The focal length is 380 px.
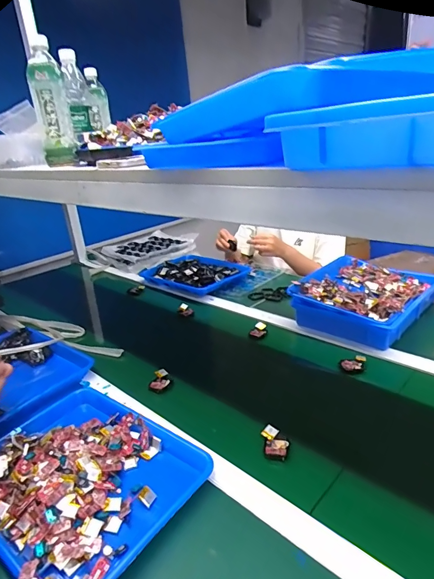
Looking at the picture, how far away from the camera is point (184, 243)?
4.774 ft

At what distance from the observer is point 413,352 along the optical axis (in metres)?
0.778

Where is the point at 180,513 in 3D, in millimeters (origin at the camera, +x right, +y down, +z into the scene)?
(-45, 274, 466)

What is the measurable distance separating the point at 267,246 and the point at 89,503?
87.8 centimetres

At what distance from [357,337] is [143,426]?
0.472 meters

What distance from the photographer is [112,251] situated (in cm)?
144.4

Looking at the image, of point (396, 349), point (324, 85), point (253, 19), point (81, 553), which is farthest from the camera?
point (253, 19)

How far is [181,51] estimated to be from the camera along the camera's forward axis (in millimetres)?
2148

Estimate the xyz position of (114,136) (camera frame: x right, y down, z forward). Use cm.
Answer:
(-18.6, -27.7, 68.8)

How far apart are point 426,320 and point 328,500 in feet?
1.817

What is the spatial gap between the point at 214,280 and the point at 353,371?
1.696 ft

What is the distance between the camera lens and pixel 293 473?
53.1 centimetres

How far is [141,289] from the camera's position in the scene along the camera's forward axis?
1179mm

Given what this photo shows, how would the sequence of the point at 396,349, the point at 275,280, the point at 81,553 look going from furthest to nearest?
the point at 275,280, the point at 396,349, the point at 81,553

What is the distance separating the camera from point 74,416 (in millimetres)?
683

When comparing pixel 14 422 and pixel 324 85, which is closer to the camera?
pixel 324 85

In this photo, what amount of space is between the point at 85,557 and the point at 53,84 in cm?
70.9

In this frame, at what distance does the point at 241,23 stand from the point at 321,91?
2.471 m

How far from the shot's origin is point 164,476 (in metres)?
0.533

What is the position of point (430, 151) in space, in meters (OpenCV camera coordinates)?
(0.138, -0.089, 0.246)

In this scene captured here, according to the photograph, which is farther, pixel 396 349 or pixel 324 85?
pixel 396 349

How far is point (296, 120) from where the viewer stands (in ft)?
0.921

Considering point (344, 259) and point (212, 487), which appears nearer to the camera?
point (212, 487)
